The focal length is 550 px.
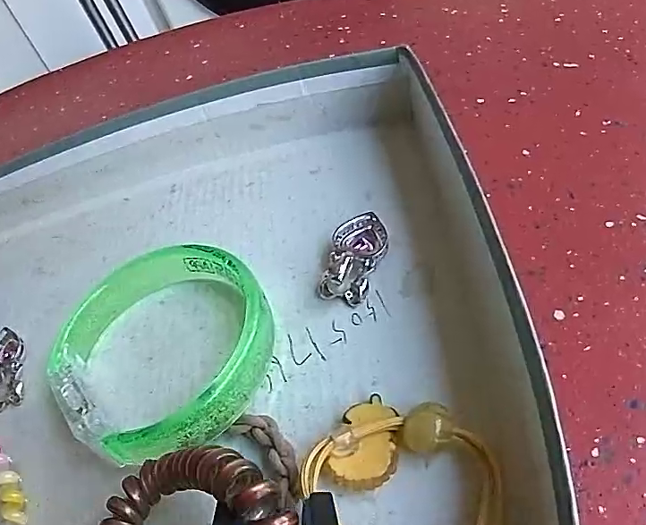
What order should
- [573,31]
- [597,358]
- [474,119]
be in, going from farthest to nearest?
[573,31] → [474,119] → [597,358]

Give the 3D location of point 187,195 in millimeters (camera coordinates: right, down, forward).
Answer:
(-56, -29, 225)

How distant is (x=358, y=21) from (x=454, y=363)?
0.231m

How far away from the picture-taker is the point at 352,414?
0.462 ft

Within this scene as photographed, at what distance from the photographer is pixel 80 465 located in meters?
0.153

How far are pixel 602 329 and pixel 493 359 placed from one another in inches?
1.72

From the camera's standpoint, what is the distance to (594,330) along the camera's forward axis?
154 millimetres

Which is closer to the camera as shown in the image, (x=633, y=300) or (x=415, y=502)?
(x=415, y=502)

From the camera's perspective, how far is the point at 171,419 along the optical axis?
0.446 ft

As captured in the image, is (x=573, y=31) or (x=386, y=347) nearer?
(x=386, y=347)

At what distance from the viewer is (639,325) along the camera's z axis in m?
0.151

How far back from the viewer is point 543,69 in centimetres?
24.2

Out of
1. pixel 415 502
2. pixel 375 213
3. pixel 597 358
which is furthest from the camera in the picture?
pixel 375 213

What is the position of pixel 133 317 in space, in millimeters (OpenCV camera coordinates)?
(-67, 18, 186)

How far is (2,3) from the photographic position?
832mm

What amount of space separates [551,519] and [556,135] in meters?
0.162

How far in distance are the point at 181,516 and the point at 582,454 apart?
0.368 ft

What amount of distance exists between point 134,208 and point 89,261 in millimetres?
31

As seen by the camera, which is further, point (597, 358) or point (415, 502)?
point (597, 358)

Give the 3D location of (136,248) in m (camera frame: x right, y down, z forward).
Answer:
(-0.073, -0.007, 0.211)

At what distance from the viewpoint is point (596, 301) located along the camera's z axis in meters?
0.160

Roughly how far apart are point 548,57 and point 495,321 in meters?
0.177

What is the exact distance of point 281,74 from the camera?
0.211 m
